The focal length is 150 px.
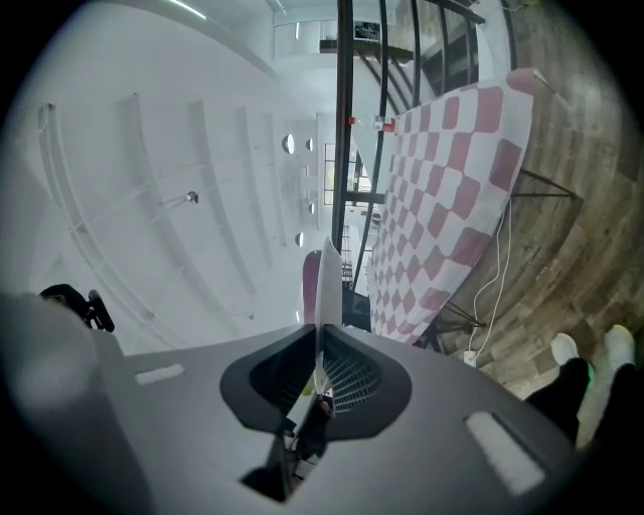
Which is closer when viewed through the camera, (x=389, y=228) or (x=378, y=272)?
(x=389, y=228)

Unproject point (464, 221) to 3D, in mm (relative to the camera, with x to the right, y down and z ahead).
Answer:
(301, -69, 254)

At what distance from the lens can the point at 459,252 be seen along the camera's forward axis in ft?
0.91

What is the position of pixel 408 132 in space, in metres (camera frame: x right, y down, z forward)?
(0.346, -0.498, 0.477)

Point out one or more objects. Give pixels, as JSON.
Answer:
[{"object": "plate", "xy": [329, 271]}, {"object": "eggplant", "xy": [310, 275]}]

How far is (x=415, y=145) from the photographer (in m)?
0.44

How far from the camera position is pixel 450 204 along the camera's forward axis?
298mm

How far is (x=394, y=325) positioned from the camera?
57.0 cm

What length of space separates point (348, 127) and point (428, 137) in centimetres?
48.2

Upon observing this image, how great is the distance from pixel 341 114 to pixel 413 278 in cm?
84.7

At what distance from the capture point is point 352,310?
52.41 inches

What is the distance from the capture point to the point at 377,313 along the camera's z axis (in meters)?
0.81

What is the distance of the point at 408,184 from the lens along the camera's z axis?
53.0 centimetres

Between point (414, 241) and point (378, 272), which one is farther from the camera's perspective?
point (378, 272)

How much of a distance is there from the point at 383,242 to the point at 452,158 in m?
0.58

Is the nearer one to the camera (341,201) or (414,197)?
(414,197)

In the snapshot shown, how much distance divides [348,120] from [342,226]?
0.67m

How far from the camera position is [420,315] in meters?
0.43
